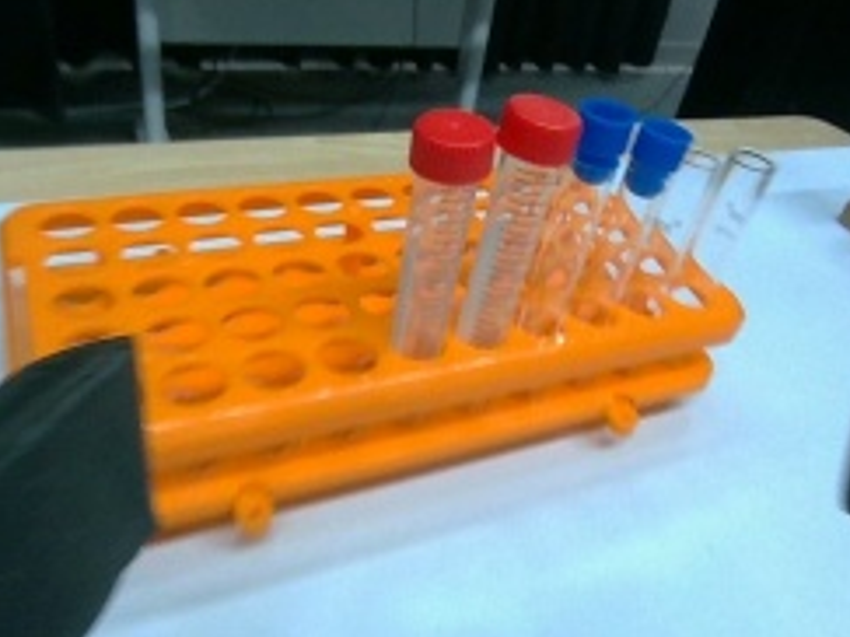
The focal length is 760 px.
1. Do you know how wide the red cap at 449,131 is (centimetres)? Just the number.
2.1
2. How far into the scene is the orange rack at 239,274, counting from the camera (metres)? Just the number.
0.254
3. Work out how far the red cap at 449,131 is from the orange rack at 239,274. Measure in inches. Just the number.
3.7
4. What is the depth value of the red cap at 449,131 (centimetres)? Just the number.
20.1
